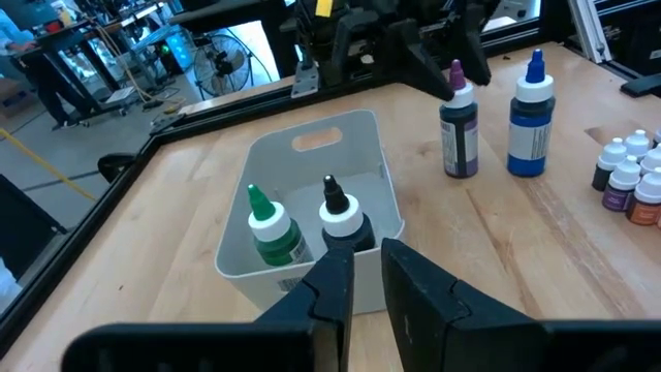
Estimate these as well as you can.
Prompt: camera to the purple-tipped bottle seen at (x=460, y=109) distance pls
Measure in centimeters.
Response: approximately 30.5 cm

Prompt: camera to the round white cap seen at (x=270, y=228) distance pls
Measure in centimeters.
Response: approximately 22.6 cm

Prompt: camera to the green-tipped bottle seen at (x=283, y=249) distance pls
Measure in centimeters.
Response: approximately 23.5 cm

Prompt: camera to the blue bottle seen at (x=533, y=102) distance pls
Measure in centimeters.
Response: approximately 27.9 cm

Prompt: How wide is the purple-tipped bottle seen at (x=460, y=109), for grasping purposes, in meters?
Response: approximately 0.032 m

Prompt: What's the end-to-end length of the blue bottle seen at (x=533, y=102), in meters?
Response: approximately 0.116 m

